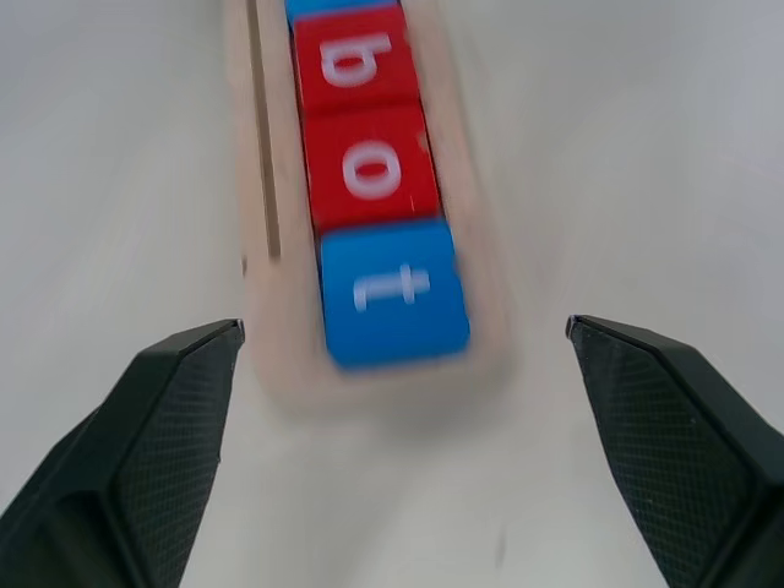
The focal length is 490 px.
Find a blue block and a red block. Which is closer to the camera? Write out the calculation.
Blue block: pixel (390, 281), depth ≈ 10.9 cm
Red block: pixel (355, 61), depth ≈ 12.9 cm
Depths: 10.9 < 12.9
Closer to the camera: blue block
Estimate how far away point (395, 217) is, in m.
0.12
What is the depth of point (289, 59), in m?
0.14
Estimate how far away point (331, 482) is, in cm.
12.3
